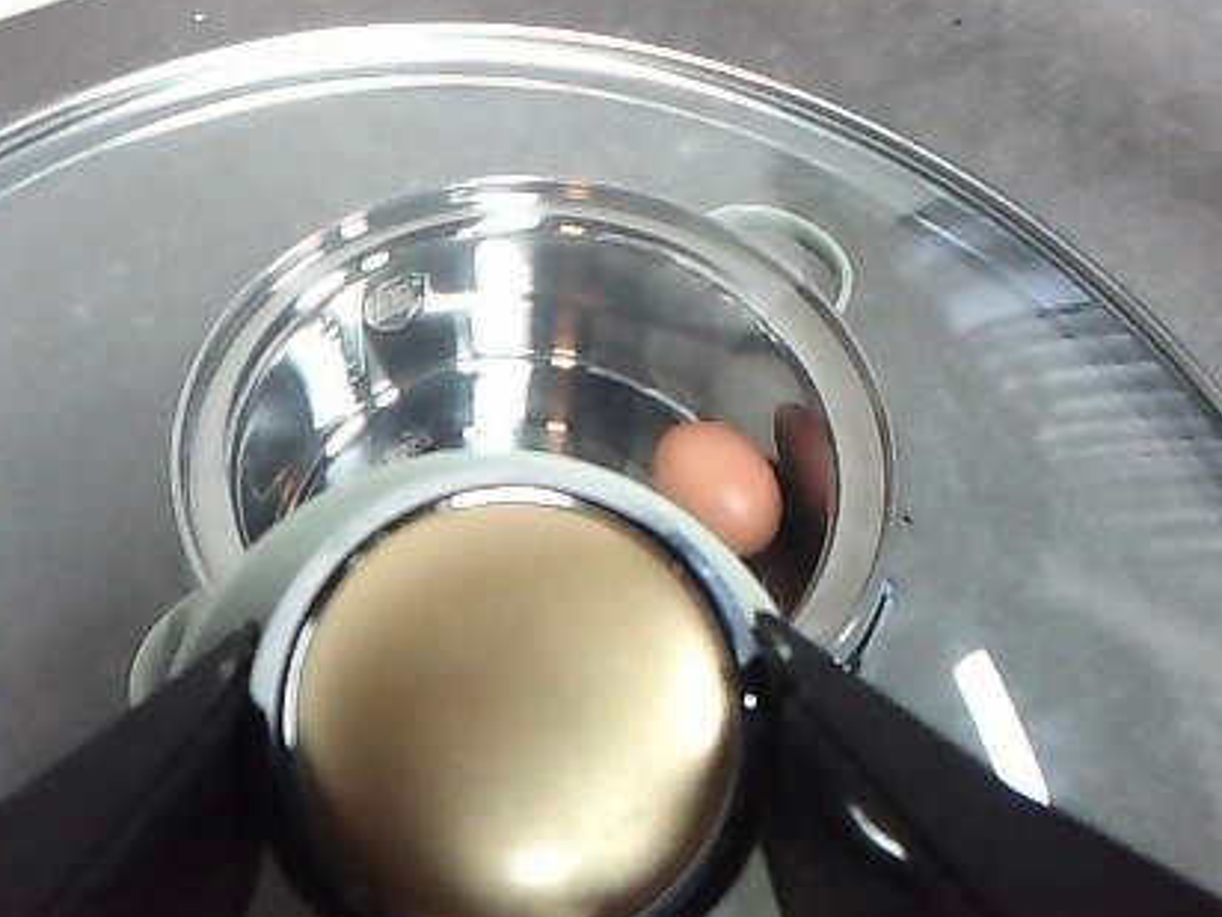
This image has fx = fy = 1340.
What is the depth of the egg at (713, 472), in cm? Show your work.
Actual size ≈ 5.6 cm
Edges: (665, 433), (779, 524)
Size in pixels = √((779 - 665)² + (524 - 433)²) = 146 px
Depth = focal length × actual size / size in pixels = 1340 × 5.6 / 146 = 51.4 cm
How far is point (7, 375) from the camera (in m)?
0.627
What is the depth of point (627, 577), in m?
0.111
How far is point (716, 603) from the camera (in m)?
0.113
